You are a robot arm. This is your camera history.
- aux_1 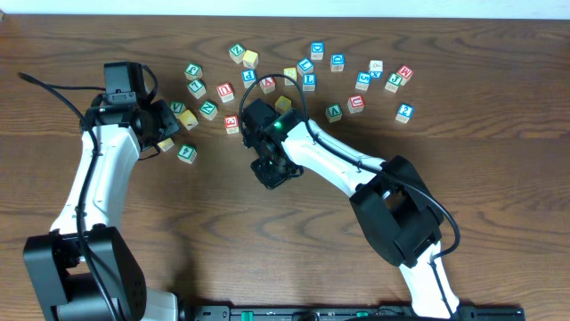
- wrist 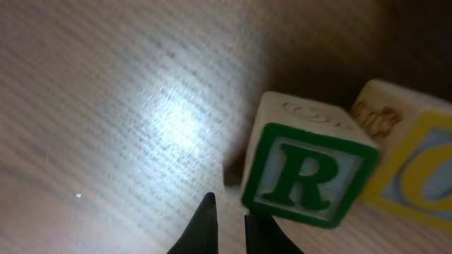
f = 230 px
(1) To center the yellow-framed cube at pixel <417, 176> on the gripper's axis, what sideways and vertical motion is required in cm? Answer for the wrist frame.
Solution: 4.9 centimeters right, then 3.6 centimeters up.
